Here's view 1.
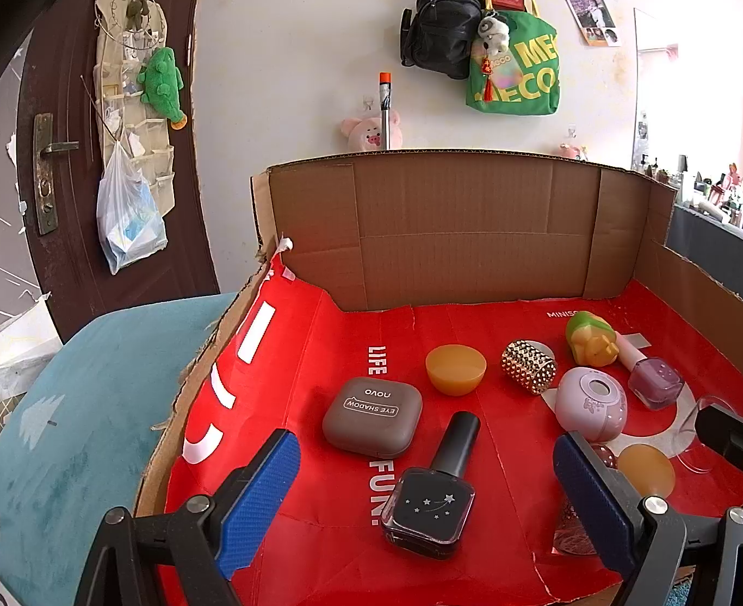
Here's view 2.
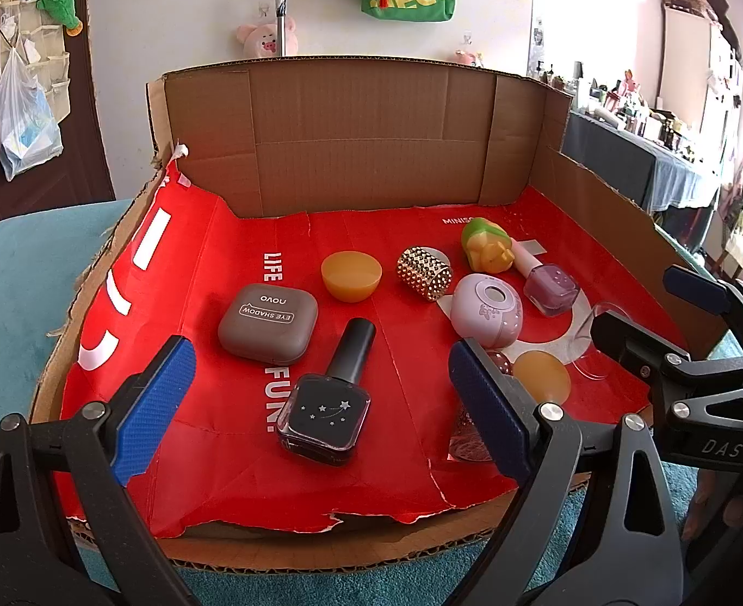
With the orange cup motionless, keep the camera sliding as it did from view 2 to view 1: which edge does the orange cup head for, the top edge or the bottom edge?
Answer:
the bottom edge
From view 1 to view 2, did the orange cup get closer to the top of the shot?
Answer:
yes
